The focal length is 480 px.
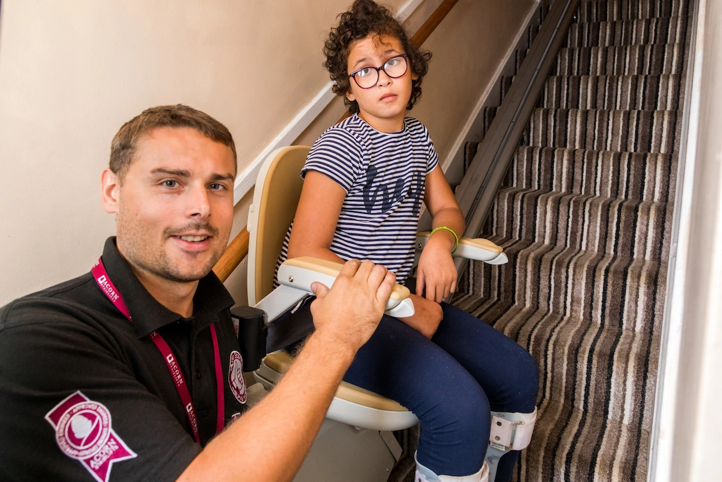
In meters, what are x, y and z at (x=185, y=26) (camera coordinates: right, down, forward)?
(-0.47, -0.57, 1.29)

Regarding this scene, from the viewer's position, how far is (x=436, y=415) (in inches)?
39.6

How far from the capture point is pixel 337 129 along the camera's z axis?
128 cm

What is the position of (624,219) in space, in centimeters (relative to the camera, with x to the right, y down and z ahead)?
(105, -8, 193)

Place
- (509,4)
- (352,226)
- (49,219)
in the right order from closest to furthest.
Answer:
(49,219)
(352,226)
(509,4)

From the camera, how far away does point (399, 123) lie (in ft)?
4.58

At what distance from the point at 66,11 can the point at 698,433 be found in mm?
1328

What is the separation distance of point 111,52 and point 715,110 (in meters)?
1.24

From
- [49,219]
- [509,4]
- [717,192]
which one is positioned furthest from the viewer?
[509,4]

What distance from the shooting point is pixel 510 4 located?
3.00 meters

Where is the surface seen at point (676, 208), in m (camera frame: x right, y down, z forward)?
(0.94, -0.10, 1.45)

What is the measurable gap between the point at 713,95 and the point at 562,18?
2.38m

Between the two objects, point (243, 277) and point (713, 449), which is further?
point (243, 277)

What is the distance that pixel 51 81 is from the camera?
1037 mm

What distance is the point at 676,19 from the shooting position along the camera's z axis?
2793mm

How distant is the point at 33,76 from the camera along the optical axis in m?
1.01

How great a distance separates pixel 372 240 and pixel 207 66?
674 mm

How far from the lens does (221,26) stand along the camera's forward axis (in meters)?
1.38

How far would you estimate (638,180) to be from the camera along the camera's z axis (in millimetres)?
2076

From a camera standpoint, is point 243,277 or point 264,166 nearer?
point 264,166

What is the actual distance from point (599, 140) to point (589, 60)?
717 mm

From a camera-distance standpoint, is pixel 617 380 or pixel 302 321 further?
pixel 617 380

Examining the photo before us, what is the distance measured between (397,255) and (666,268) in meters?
1.09
